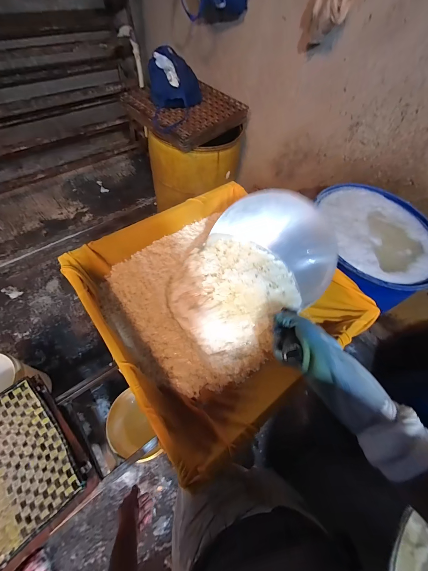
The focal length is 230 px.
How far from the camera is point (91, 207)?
2.18 meters

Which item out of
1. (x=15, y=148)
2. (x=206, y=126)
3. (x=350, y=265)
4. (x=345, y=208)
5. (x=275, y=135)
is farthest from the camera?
(x=15, y=148)

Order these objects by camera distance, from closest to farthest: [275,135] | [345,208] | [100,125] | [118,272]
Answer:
[118,272] → [345,208] → [275,135] → [100,125]

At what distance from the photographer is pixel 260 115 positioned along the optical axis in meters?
1.36

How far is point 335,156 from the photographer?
1220 mm

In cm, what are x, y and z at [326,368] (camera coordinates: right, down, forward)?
(18.6, 13.7, 38.2)

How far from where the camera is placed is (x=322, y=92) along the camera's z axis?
1.10 meters

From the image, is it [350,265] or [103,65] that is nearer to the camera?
[350,265]

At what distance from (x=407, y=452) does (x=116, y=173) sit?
273.1 cm

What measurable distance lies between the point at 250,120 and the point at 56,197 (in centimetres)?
178.7

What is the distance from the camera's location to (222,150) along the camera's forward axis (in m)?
1.27

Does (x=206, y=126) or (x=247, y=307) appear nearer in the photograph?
(x=247, y=307)

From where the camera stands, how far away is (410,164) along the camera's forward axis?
1.01m

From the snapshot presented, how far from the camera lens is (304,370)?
40.9cm

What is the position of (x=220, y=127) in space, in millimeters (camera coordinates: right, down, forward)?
(35, -846, 1234)

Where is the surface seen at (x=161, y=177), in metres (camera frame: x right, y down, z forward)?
(-0.331, -0.681, 1.458)

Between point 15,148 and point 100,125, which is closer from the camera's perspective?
point 15,148

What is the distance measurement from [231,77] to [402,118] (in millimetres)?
980

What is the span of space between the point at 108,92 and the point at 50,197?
996 mm

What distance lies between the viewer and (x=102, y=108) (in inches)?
74.02

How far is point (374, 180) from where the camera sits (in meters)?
1.15

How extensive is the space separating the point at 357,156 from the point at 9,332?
2281 mm

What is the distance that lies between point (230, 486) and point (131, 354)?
1.462ft
